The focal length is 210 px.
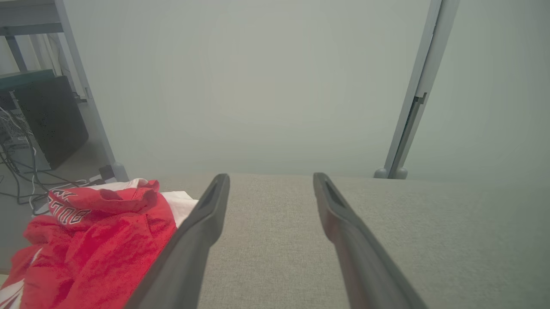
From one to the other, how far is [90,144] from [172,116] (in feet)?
4.088

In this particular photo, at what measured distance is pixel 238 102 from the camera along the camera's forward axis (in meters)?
0.647

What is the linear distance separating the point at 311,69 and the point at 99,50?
1.964 ft

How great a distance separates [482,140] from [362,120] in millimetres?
420

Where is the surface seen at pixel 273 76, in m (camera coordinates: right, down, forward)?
(-0.008, -0.257, 0.610)

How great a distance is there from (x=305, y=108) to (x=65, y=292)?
62.3cm

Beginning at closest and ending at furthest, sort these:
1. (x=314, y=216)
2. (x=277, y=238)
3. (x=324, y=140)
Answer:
1. (x=277, y=238)
2. (x=314, y=216)
3. (x=324, y=140)

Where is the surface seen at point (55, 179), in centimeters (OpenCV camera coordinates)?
(-115.6, 7.8, 104.9)

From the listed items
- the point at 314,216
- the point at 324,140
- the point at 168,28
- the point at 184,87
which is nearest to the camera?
the point at 314,216

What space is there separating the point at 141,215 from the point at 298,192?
25.4cm

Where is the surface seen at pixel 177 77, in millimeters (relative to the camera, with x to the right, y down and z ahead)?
(-290, -255, 611)

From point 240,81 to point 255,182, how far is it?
1.118 ft

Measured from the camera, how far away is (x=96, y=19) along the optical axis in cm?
52.9

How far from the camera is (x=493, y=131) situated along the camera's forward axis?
2.166 ft

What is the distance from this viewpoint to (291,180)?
1.448 ft

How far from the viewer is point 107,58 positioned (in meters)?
0.577

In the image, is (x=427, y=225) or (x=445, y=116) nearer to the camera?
(x=427, y=225)

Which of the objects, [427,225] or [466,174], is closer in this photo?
[427,225]

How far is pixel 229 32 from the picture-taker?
0.557 metres

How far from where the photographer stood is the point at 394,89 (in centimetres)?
61.8

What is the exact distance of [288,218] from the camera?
33.1cm

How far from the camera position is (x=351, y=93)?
0.627m

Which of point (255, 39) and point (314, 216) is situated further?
point (255, 39)
